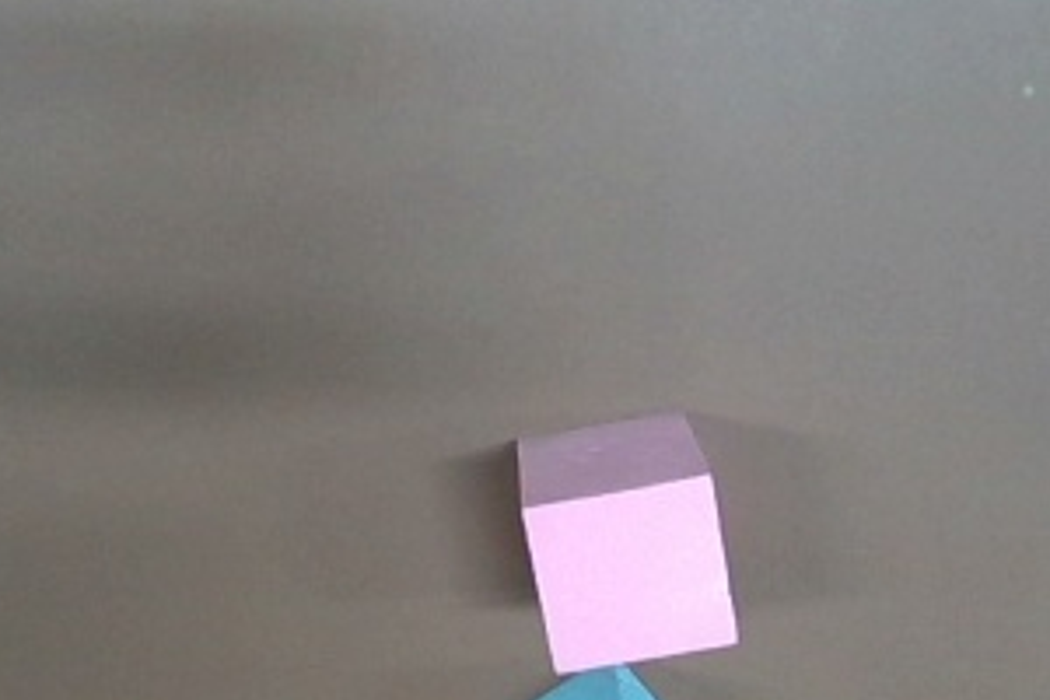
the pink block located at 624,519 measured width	0.06 m
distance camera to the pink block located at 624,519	0.42 m
